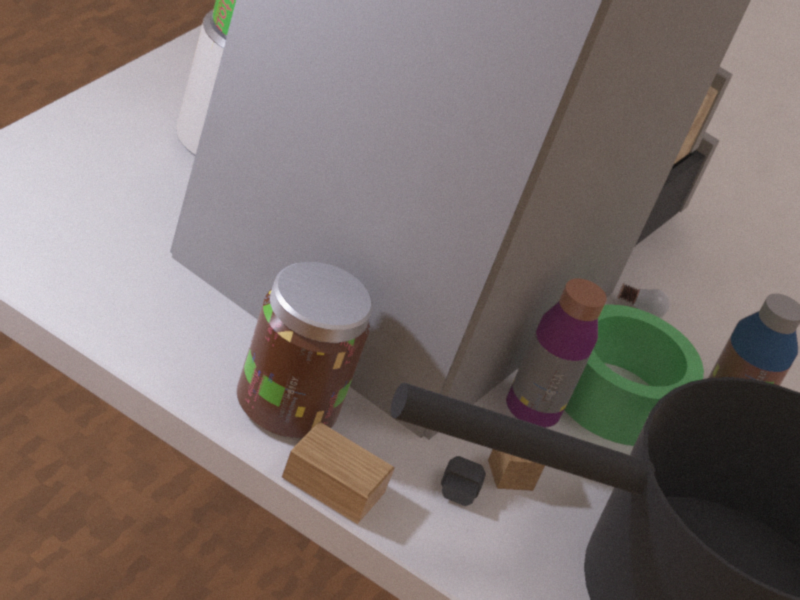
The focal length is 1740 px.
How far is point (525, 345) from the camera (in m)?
1.274
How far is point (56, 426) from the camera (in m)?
2.092
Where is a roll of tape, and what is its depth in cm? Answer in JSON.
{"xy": [639, 355], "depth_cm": 132.1}
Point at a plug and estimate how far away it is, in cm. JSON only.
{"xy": [462, 480], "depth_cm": 116.1}
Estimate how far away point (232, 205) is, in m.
1.221
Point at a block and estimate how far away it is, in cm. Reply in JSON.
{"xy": [338, 472], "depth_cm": 111.4}
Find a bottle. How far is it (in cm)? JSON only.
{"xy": [557, 355], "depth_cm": 120.8}
